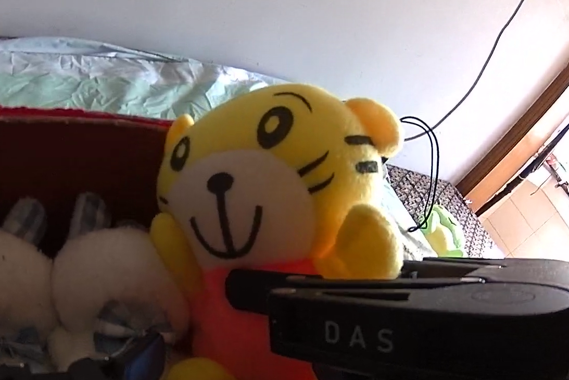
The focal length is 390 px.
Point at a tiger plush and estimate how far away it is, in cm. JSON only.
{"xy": [275, 182], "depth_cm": 16.1}
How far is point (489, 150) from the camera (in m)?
1.304
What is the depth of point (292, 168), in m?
0.159
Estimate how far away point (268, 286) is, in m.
0.153
